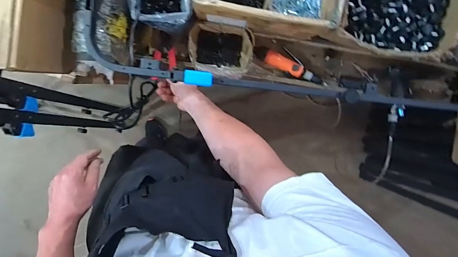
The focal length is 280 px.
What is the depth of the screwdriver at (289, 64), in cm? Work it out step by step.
Edges: (254, 50), (325, 83)
Physical size parallel to the image plane ≈ 23.2 cm
Apparent size = √((325 - 254)² + (83 - 50)²) = 78 px
Depth = focal length × physical size / apparent size = 280 × 23.2 / 78 = 83.3 cm
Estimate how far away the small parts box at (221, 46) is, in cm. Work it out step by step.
Edges: (188, 49), (253, 49)
Physical size parallel to the image plane ≈ 18.3 cm
Apparent size = 253 - 188 = 65 px
Depth = focal length × physical size / apparent size = 280 × 18.3 / 65 = 78.8 cm
